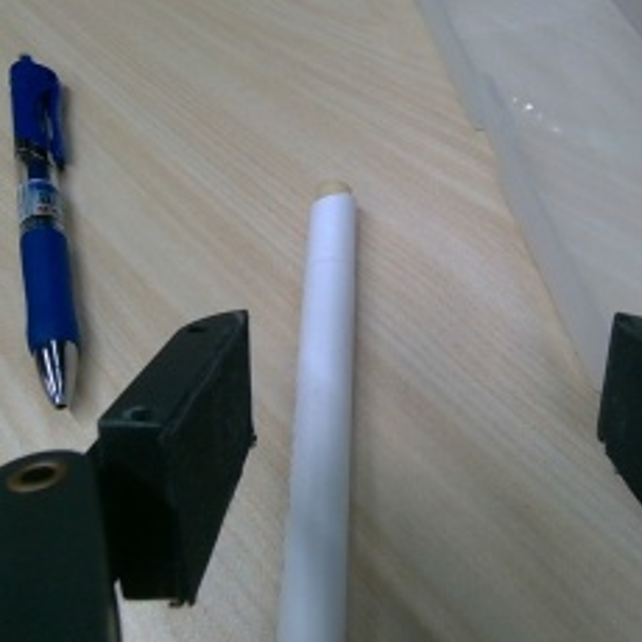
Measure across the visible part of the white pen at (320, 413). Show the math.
Physical span ≈ 1.2 cm
Endpoints: (293, 413), (349, 415)
Span in pixels = √((349 − 293)² + (415 − 413)²) = 56 px
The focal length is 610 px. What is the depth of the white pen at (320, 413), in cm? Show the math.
Distance from the camera = focal length × physical span ÷ span in pixels = 610 × 1.2 ÷ 56 = 13.1 cm
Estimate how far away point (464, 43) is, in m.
0.214
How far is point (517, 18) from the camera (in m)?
0.220
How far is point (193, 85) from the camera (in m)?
0.213
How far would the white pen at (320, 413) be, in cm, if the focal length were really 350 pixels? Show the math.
Distance from the camera = focal length × physical span ÷ span in pixels = 350 × 1.2 ÷ 56 = 7.5 cm
